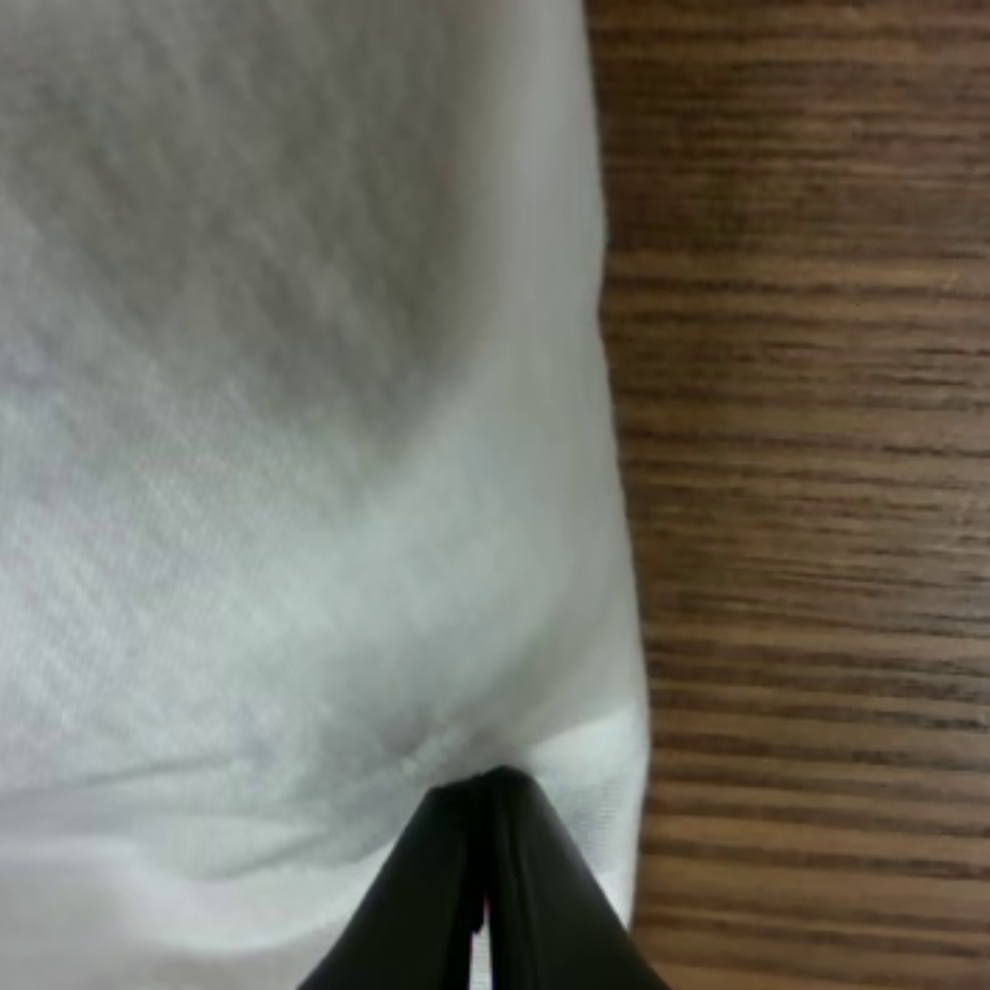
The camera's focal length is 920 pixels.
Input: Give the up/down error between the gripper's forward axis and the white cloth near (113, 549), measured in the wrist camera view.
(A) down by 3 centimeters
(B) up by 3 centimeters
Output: (B) up by 3 centimeters
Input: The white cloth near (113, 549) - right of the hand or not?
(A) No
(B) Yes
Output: (A) No
